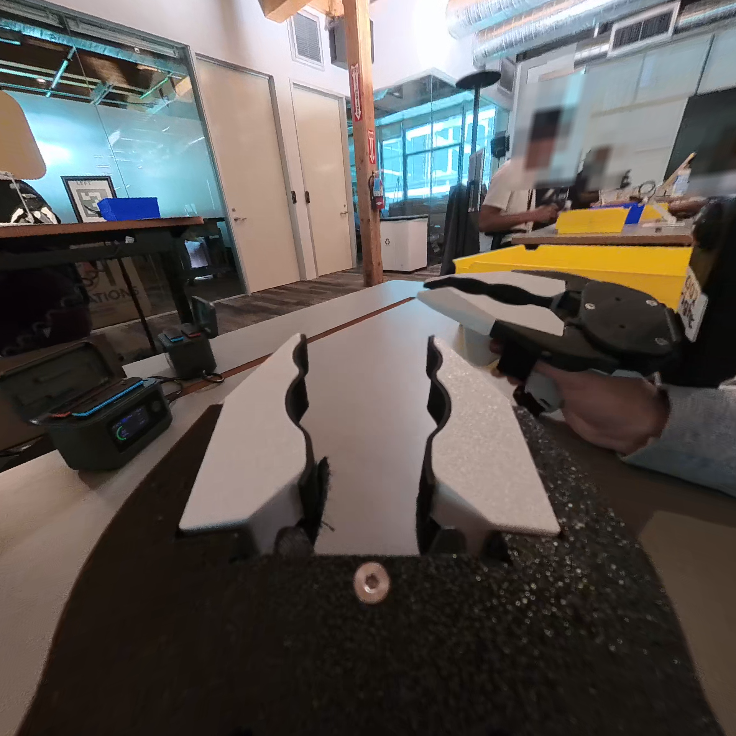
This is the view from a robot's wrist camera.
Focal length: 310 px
Operator: Check the photo: how much farther is the surface at (88, 18) than the lit screen near (133, 421)? No need to be exact.
Robot: 7 feet.
Operator: Check the photo: how much farther is the surface at (411, 84) than the grey table near (48, 525)? No need to be exact.
Robot: 14 feet.
Operator: Check the photo: how much farther is the surface at (427, 225) than the smaller black box near (187, 350)? No need to be exact.
Robot: 14 feet.
Operator: farther from camera: the surface at (390, 11) than the surface at (291, 372)?
Robot: Yes.
